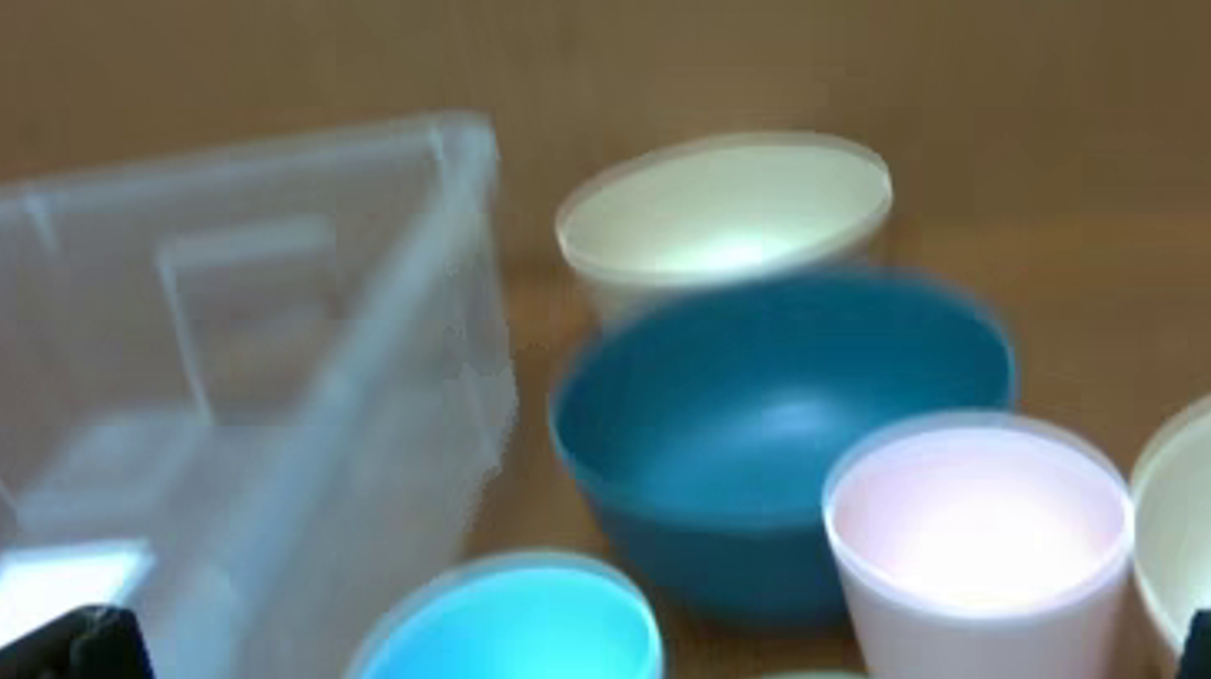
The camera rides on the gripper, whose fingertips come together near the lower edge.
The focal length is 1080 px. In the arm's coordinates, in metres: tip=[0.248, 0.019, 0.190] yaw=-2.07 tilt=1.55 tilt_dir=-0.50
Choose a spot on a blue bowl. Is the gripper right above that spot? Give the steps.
Blue bowl: at (726, 394)
Spot straight below the gripper: below the image
Offset right in the image ≈ 0.000 m
Offset up in the image ≈ 0.330 m
Image right, in the arm's axes = (cos(yaw), sin(yaw)) = (cos(-2.07), sin(-2.07)) = (-0.479, -0.878)
Image up, in the arm's axes = (-sin(yaw), cos(yaw)) = (0.878, -0.479)
Move = offset right × image right + offset up × image up = 0.000 × (-0.479, -0.878) + 0.330 × (0.878, -0.479) = (0.290, -0.158) m
New position = tip + move = (0.248, 0.019) + (0.290, -0.158) = (0.538, -0.139) m
Distance to move = √(0.290² + (-0.158)²) = 0.330 m
Lined up (within 0.02 m)? 0.330 ≥ 0.02, so no
